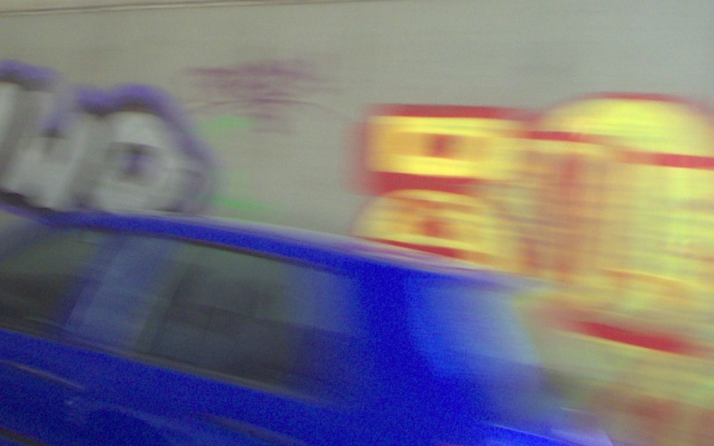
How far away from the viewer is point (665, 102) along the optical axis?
3.97 m

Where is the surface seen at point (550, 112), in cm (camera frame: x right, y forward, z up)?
(102, 418, 58)

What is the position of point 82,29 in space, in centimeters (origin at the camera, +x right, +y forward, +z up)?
(-217, 545, 149)

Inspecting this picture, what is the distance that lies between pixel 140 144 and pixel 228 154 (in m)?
0.76

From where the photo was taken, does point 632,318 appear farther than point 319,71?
No

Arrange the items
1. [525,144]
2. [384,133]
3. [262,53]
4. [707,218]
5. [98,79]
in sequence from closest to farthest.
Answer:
1. [707,218]
2. [525,144]
3. [384,133]
4. [262,53]
5. [98,79]

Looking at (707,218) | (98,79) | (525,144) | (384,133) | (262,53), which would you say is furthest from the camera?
(98,79)

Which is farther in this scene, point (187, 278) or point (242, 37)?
point (242, 37)

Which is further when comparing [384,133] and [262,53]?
[262,53]

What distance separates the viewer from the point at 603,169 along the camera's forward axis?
407 centimetres

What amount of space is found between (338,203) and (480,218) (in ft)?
2.83

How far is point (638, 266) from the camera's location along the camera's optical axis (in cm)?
400

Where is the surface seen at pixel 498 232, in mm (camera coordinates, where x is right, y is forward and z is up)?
(761, 4260, -45)

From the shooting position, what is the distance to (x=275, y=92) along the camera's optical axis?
478 centimetres

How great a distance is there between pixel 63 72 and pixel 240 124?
5.75 feet

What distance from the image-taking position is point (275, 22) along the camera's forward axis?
190 inches

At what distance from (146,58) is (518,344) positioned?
3.37 meters

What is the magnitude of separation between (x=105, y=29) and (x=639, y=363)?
13.7ft

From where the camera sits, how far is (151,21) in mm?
5207

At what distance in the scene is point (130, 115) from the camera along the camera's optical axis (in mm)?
5218

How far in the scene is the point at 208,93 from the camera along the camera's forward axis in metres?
4.98

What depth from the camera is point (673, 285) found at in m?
3.94

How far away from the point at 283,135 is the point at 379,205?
0.80 metres
